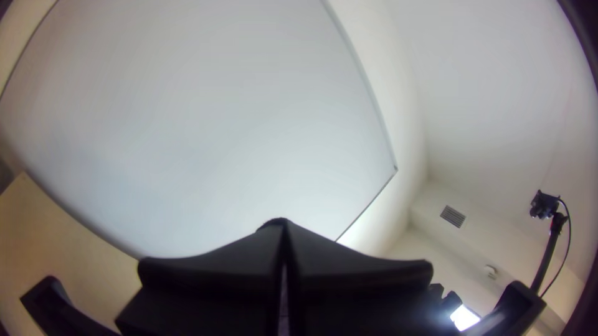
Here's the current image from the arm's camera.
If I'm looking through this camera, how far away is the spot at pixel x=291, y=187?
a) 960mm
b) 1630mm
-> a) 960mm
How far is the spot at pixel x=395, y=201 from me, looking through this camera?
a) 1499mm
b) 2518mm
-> a) 1499mm
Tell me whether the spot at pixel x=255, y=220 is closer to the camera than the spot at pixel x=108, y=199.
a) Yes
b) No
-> b) No
